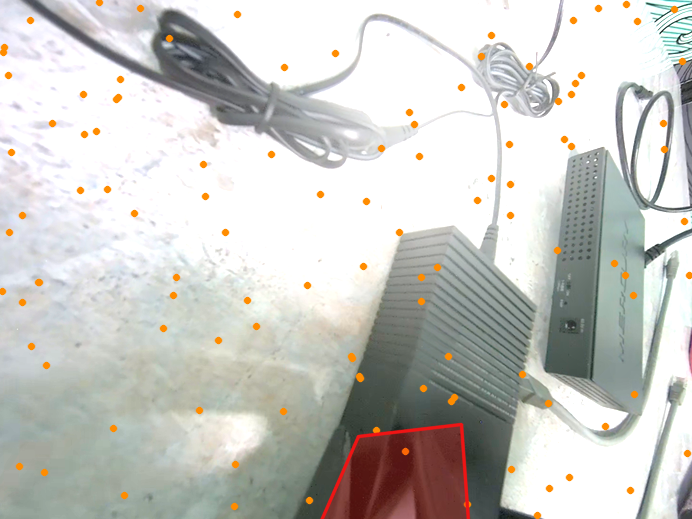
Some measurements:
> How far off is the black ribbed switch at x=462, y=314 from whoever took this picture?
10.8cm
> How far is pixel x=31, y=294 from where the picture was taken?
7.5cm
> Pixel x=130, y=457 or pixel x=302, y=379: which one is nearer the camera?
Pixel x=130, y=457
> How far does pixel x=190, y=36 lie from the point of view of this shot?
8.3cm
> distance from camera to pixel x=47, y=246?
7.7cm
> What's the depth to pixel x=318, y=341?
10.8cm
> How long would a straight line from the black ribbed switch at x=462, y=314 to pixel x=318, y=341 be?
5.0cm
